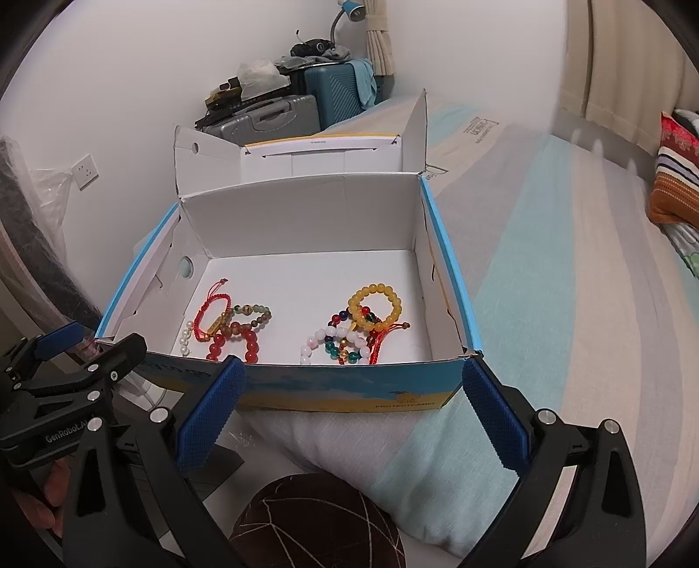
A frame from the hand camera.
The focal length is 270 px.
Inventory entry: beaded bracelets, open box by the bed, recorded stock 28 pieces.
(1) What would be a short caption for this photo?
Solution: Beaded bracelets in an open cardboard box
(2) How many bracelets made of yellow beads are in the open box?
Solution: One
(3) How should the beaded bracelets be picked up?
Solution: Lift each one gently by its beads, without tugging, so the string doesn't snap.
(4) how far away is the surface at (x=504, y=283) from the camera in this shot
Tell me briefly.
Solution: About 326 mm.
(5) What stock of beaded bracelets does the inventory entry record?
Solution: 28 pieces
